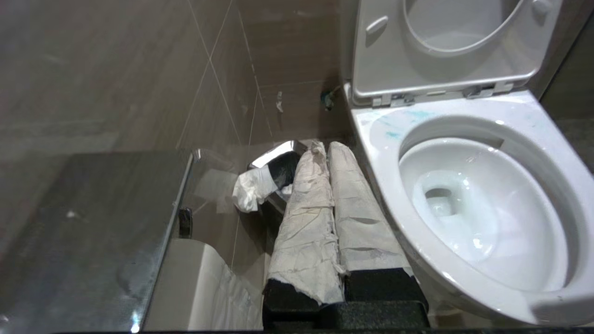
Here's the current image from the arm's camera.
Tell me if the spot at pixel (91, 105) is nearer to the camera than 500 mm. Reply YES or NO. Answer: YES
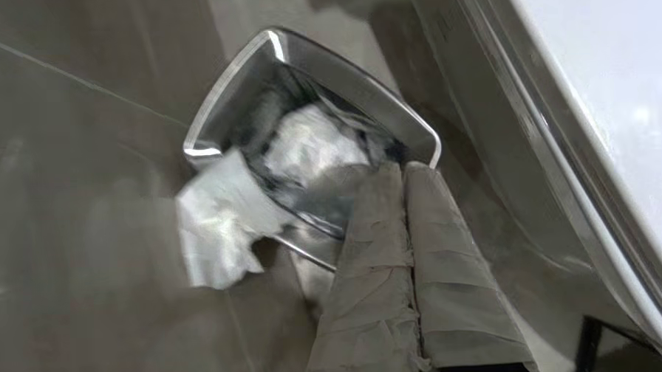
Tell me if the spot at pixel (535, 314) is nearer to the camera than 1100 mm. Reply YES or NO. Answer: YES
